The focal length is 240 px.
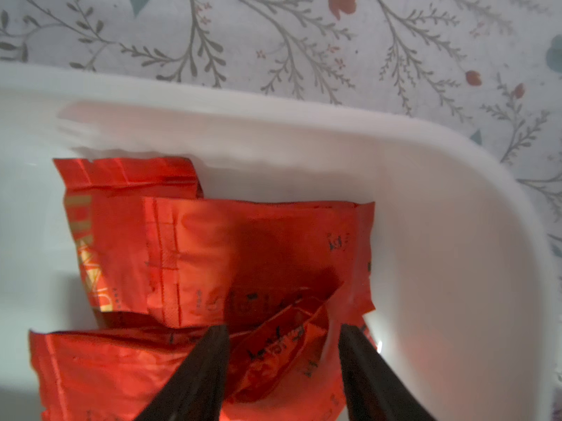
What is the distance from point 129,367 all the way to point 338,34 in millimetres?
177

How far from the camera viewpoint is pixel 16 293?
0.11 metres

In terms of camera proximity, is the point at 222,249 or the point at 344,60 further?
the point at 344,60

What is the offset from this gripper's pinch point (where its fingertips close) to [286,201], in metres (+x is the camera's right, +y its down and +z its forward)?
(0.001, -0.053, 0.025)

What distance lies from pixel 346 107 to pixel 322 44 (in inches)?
1.28

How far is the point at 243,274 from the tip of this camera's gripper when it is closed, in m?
0.03

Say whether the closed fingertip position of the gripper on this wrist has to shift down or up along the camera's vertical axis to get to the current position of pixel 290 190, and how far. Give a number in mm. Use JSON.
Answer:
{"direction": "up", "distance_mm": 59}

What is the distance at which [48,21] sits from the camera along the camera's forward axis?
0.11m

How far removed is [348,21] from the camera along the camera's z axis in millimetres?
121

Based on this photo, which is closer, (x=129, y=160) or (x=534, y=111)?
(x=129, y=160)

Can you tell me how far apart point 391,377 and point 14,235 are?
16.7 centimetres

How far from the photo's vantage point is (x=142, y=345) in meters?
0.10

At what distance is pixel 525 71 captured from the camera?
0.421ft

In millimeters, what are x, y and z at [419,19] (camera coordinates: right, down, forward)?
(74, -95, 123)

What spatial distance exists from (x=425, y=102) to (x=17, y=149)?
0.677 feet

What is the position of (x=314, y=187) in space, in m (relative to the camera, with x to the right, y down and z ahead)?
(0.017, -0.011, 0.122)

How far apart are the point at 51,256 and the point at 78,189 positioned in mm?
41

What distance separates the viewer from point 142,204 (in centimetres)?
9.9

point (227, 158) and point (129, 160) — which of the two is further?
point (227, 158)

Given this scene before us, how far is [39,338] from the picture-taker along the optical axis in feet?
0.34

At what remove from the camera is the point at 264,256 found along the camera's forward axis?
102mm

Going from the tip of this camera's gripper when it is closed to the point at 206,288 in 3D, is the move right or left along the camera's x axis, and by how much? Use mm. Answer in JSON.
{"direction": "left", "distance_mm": 34}

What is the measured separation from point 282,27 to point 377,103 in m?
0.06

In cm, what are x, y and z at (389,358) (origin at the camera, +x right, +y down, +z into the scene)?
(6.0, 7.6, 13.1)

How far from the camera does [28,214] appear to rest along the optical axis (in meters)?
0.11
